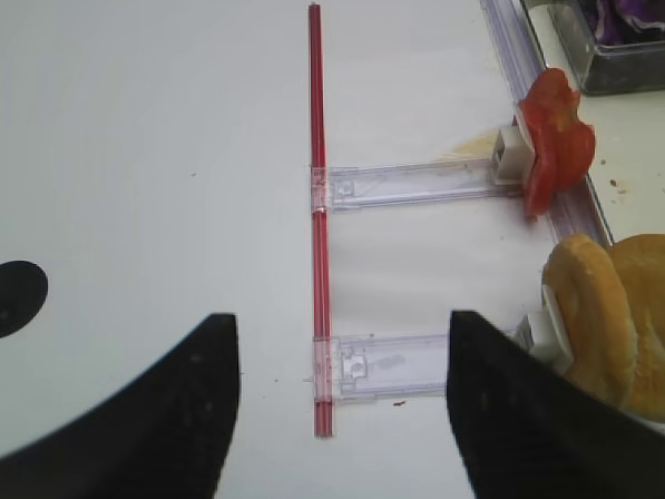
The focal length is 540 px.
foreground pick, point [517, 116] vs the bun halves at pixel [619, 323] = the bun halves at pixel [619, 323]
point [446, 339] / the bun halves at pixel [619, 323] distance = 12 centimetres
estimated 3D distance, point [240, 430] to point [517, 116] = 27 centimetres
camera depth of point [446, 339] = 34 centimetres
